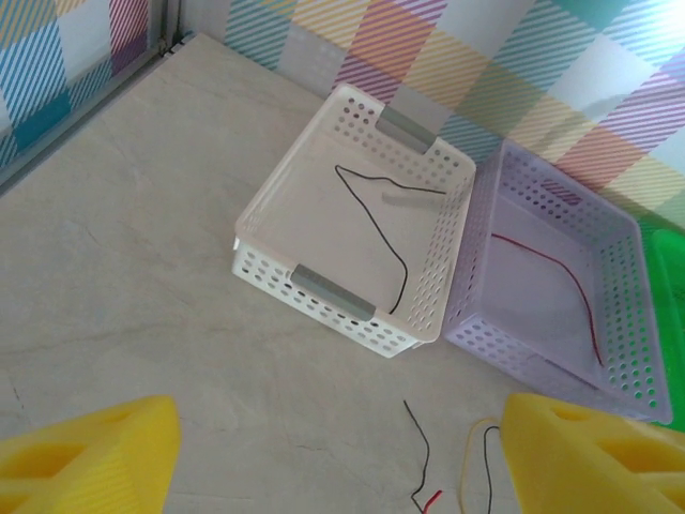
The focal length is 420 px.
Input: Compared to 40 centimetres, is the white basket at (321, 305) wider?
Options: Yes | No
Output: No
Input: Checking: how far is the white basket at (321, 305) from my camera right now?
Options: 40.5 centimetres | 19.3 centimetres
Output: 40.5 centimetres
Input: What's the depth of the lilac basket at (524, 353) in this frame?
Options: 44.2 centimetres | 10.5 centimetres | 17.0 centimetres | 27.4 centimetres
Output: 44.2 centimetres
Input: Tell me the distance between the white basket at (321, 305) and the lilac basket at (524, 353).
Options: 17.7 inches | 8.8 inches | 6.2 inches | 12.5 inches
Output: 8.8 inches
